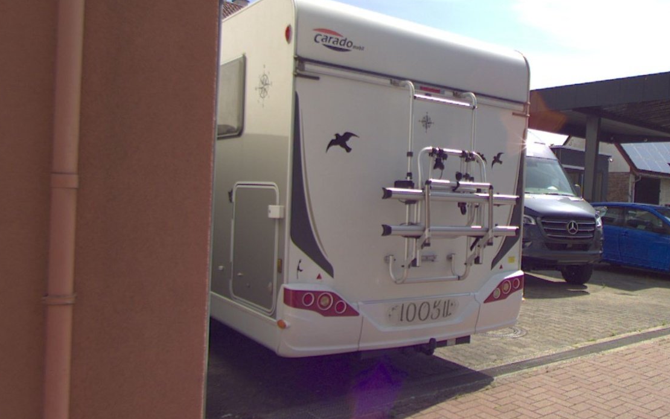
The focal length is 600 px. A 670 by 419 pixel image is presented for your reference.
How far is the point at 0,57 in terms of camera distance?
2262 millimetres

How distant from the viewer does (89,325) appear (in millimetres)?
6405

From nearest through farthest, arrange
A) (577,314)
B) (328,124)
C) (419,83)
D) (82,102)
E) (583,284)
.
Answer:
(82,102)
(328,124)
(419,83)
(577,314)
(583,284)

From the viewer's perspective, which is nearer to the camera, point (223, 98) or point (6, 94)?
point (6, 94)

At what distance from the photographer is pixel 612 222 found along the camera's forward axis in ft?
38.3

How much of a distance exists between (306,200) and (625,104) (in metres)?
14.3

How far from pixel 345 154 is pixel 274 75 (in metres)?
0.65

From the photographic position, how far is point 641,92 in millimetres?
13244

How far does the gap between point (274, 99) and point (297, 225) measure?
785 millimetres

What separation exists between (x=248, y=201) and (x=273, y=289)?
1.84 feet

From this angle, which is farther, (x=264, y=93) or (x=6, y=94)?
(x=264, y=93)

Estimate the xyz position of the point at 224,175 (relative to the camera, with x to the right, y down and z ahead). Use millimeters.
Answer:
(-649, -192, 3702)

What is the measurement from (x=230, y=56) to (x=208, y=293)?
135 cm

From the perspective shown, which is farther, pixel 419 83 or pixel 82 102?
pixel 419 83

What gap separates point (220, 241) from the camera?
368cm

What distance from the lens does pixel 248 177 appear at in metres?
3.78

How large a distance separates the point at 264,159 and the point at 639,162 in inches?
1438

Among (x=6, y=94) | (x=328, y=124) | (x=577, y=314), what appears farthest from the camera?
(x=577, y=314)

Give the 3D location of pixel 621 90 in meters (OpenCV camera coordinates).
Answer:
(6.83, -2.75, 13.64)

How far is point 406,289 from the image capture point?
441 cm

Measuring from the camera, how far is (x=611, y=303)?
825 centimetres

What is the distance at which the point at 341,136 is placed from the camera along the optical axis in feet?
13.5

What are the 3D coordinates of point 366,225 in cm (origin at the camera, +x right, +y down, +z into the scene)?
(20, 10, 372)
